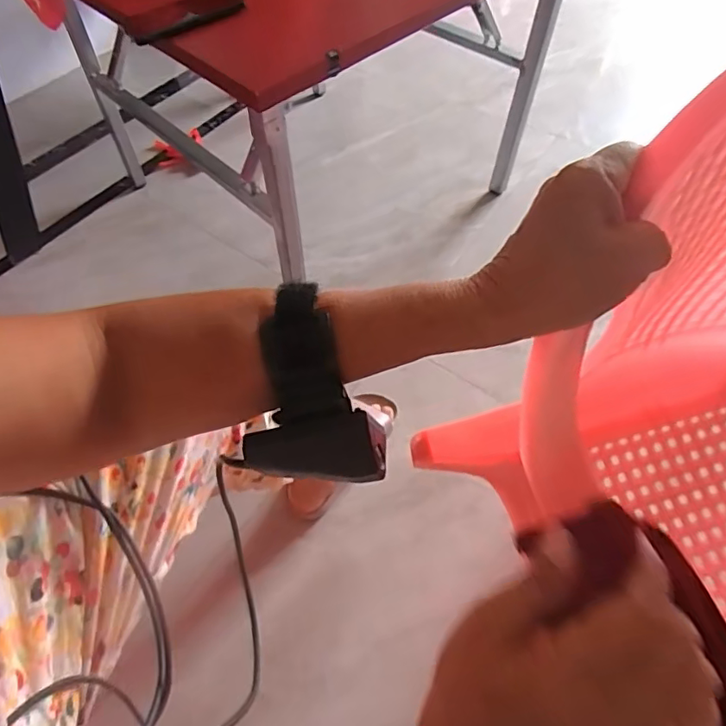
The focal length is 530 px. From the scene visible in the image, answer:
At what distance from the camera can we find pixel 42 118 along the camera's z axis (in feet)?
4.93

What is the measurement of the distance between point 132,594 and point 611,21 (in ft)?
7.30

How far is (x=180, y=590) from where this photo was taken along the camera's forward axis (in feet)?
2.59

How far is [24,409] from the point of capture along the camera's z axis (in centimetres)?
22.2

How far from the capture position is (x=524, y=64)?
965 millimetres

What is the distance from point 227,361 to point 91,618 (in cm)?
27.6

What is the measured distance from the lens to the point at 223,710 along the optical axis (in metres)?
0.73

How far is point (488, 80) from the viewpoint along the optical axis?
1.50m

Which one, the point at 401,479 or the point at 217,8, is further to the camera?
the point at 401,479

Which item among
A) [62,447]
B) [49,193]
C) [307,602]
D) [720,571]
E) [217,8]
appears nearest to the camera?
[62,447]

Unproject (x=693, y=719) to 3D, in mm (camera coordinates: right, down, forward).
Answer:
(127, 136, 255)

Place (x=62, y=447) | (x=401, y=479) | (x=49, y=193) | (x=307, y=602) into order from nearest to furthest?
(x=62, y=447)
(x=307, y=602)
(x=401, y=479)
(x=49, y=193)

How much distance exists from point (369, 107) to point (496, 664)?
1531 mm

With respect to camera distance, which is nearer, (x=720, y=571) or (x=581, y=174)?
(x=581, y=174)

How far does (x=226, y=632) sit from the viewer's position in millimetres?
774

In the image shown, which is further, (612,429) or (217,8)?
(217,8)

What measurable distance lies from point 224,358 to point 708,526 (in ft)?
1.63

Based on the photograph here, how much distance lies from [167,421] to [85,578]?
0.728 ft

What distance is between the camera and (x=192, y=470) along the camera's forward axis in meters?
0.49

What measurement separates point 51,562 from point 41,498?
0.05 m

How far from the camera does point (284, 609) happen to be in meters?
0.79

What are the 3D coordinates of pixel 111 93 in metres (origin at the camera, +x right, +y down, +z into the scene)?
(-0.501, -0.533, 0.936)

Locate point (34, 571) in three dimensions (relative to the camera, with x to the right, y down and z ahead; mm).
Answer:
(-241, 147, 391)
